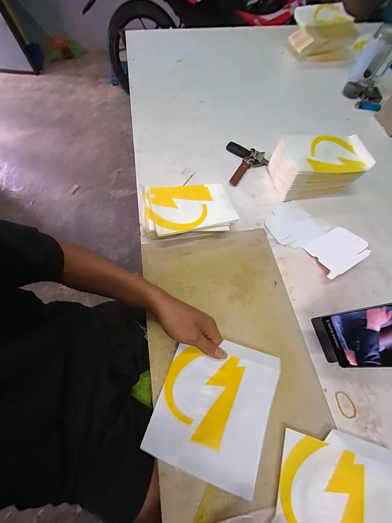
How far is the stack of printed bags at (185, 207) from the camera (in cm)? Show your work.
Edges: (144, 216), (236, 211)
Real size ≈ 20.5 cm
Size in the image = √((236 - 144)² + (216 - 211)²) = 92 px
Focal length ≈ 200 px
Depth = focal length × real size / size in the image = 200 × 20.5 / 92 = 44.6 cm
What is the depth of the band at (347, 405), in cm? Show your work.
Edges: (340, 391), (352, 419)
Real size ≈ 5.1 cm
Size in the image = √((352 - 340)² + (419 - 391)²) = 30 px
Depth = focal length × real size / size in the image = 200 × 5.1 / 30 = 34.0 cm
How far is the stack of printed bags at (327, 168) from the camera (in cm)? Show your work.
Edges: (268, 172), (374, 158)
Real size ≈ 25.6 cm
Size in the image = √((374 - 268)² + (172 - 158)²) = 107 px
Depth = focal length × real size / size in the image = 200 × 25.6 / 107 = 47.9 cm
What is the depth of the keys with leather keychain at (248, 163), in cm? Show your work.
Edges: (233, 142), (233, 186)
Real size ≈ 11.7 cm
Size in the image = 186 - 142 = 44 px
Depth = focal length × real size / size in the image = 200 × 11.7 / 44 = 53.2 cm
